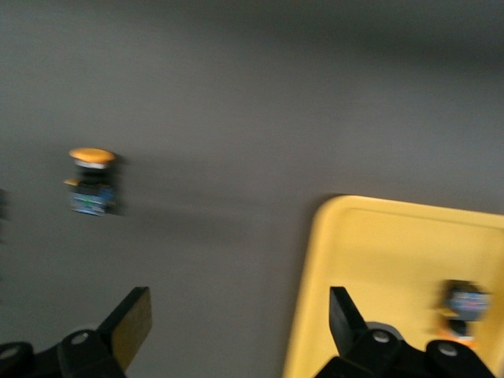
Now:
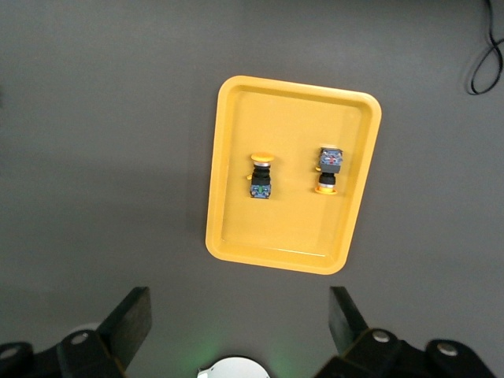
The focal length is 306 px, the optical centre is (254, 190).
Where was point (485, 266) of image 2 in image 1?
out of view
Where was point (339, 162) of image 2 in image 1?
[477, 308]
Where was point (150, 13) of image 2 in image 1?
[221, 108]
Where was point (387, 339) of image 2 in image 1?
on the gripper
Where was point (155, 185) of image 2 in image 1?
[214, 321]
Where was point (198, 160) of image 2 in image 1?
[275, 292]
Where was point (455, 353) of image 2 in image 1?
on the gripper
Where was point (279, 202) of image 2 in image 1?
hidden
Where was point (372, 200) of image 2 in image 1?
out of view
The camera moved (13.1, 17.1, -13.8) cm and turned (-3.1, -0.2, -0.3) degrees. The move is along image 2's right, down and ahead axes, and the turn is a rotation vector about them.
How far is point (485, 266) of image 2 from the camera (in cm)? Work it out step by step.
In image 1: out of view, so can't triangulate
Depth: about 58.2 cm
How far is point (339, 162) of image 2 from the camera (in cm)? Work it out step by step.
In image 1: (477, 308)
Lens distortion: small
Corrected for the turn = (477, 308) rotated by (3.1, 0.2, 0.3) degrees = (474, 291)
Shift in x = 474 - 339 = 135 px
Pixels from centre = 474 - 254 = 220 px
Depth = (focal length * move right - pixels from centre * move ahead) / shift = (306 * 13.1 - 220 * (-13.8)) / 135 = (4008.6 - (-3036)) / 135 = 7044.6 / 135 = 52.2 cm
